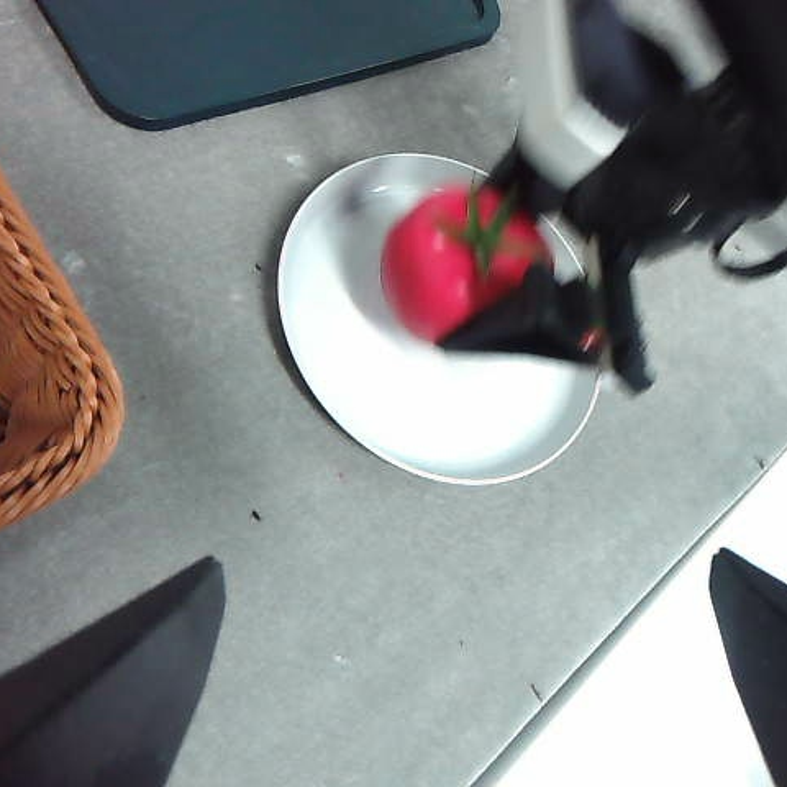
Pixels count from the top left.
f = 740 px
The distance from the fingertips to the wicker basket at [25, 381] is 228 millimeters.
With respect to the gripper tips, the lateral displacement of the tomato at [463, 250] is 4 millimeters to the left.
In this image, the plate at [451, 417] sits on the gripper's left.
The axial distance from the jaws to the tomato at [463, 250] is 228 millimeters.
The along-axis distance from the fingertips to the plate at [451, 417] works out to 256 millimeters.
To point right at the tomato at [463, 250], the image-frame shift for the gripper is up.
